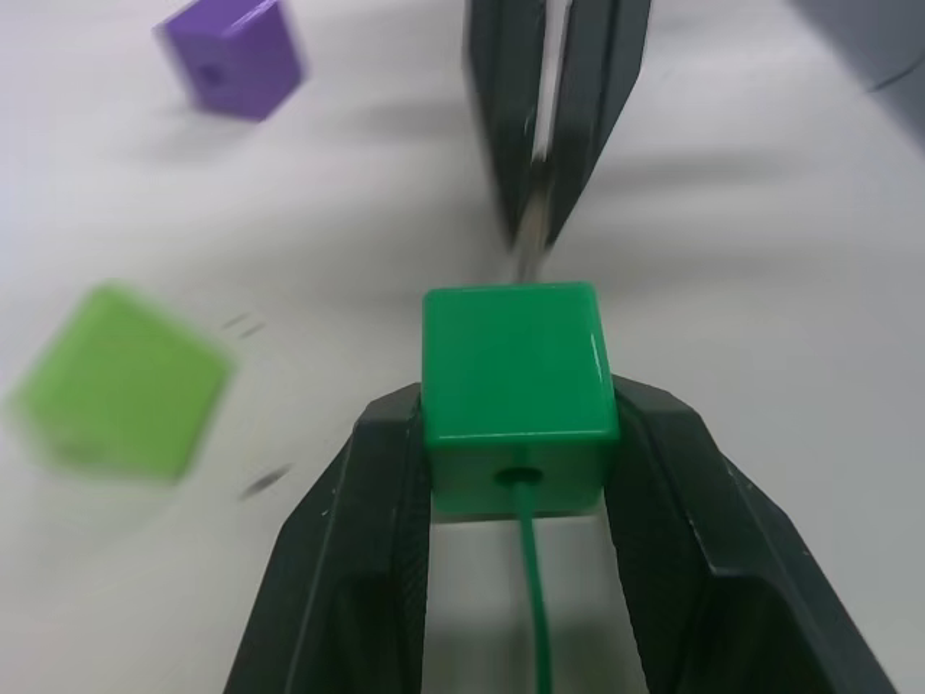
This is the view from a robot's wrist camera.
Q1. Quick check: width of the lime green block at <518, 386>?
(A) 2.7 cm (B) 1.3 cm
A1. A

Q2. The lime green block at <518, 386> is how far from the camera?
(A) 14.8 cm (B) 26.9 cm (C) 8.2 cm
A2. C

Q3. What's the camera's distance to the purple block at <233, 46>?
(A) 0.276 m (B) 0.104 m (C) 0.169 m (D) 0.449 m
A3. C

